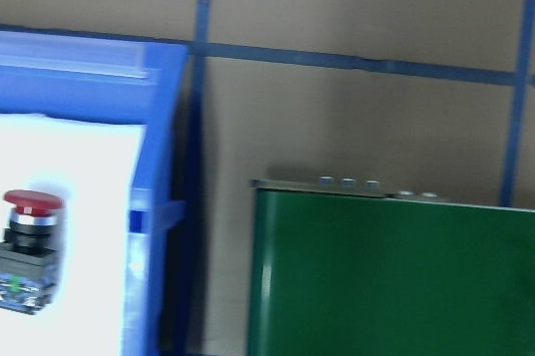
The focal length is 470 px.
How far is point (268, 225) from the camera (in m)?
0.307
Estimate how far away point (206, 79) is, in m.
0.355
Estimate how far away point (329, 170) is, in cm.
36.3
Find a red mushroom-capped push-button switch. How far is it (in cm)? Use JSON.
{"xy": [32, 202], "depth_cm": 31.7}
